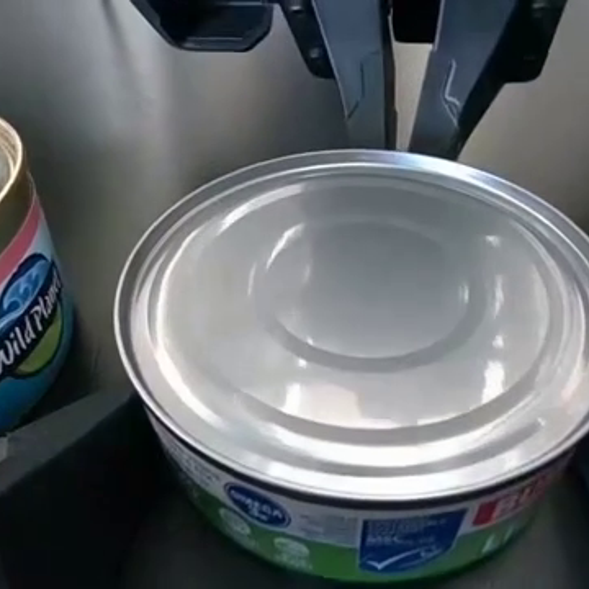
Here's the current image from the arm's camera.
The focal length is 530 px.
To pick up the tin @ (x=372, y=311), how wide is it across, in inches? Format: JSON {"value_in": 3.1}
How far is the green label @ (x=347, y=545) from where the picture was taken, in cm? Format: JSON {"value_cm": 7.4}
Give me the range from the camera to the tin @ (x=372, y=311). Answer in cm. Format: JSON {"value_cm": 8.6}
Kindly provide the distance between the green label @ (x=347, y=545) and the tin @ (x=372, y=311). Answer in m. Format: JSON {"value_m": 0.035}
